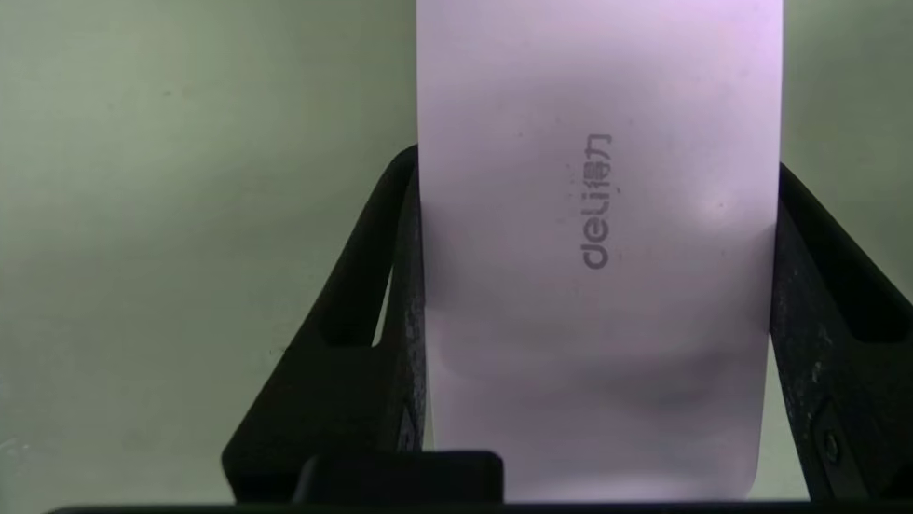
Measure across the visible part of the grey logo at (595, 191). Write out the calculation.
Real size ≈ 2.4 cm
Opposite edges: (594, 269), (597, 134)
Size in the image = √((597 − 594)² + (269 − 134)²) = 135 px
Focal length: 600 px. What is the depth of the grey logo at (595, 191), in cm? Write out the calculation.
Depth = focal length × real size / size in the image = 600 × 2.4 / 135 = 10.7 cm
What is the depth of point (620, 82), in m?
0.105
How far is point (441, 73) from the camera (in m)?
0.107
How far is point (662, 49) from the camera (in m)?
0.104
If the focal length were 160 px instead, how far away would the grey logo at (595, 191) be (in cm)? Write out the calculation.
Depth = focal length × real size / size in the image = 160 × 2.4 / 135 = 2.8 cm
